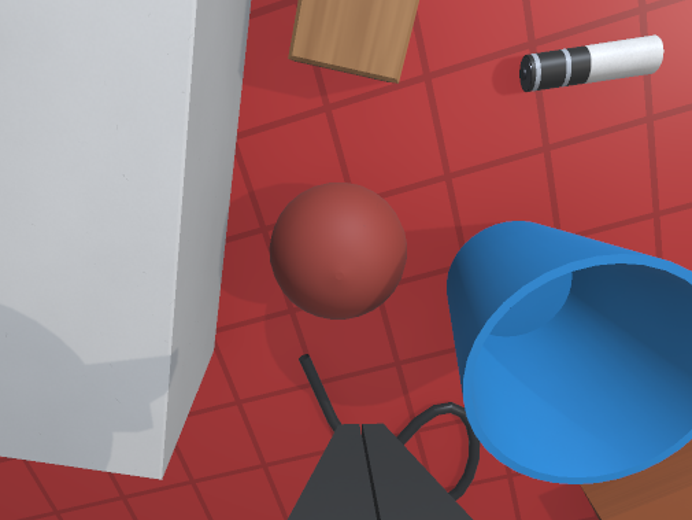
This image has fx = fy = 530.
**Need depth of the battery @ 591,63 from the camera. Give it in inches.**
8.4 inches

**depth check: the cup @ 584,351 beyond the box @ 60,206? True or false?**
true

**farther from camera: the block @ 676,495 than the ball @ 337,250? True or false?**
true

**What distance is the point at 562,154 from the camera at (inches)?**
9.4 inches

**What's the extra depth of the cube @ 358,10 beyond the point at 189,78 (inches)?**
1.8 inches

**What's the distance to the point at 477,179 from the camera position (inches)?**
9.5 inches

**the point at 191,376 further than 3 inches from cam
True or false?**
true

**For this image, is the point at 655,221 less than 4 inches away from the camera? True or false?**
false

